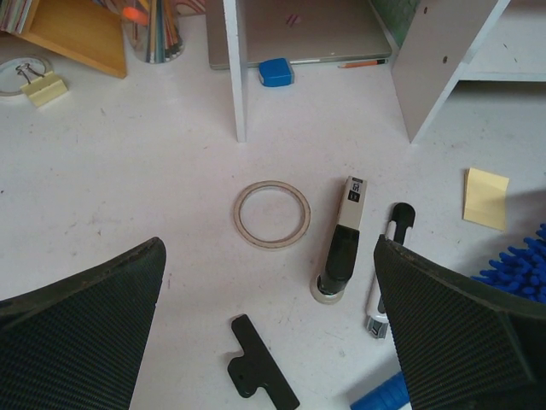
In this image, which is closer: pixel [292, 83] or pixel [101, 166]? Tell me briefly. In the comparison between pixel [292, 83] and pixel [101, 166], the closer to the camera is pixel [101, 166].
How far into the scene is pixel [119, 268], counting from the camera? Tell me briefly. Pixel [119, 268] sits 4.1 inches from the camera.
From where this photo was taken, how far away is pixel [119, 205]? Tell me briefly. Pixel [119, 205] has a depth from the camera of 16.4 inches.
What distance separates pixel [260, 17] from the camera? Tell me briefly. Along the camera's viewing axis, pixel [260, 17] is 23.2 inches out.
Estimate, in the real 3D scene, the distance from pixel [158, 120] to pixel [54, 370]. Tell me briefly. The direct distance between pixel [158, 120] and pixel [54, 370] works out to 18.0 inches.
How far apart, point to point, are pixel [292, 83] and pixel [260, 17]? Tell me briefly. The Euclidean distance from pixel [292, 83] to pixel [260, 17] measures 6.4 inches.
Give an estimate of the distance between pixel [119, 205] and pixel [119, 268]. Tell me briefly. Pixel [119, 268] lies at a distance from pixel [119, 205] of about 13.5 inches.
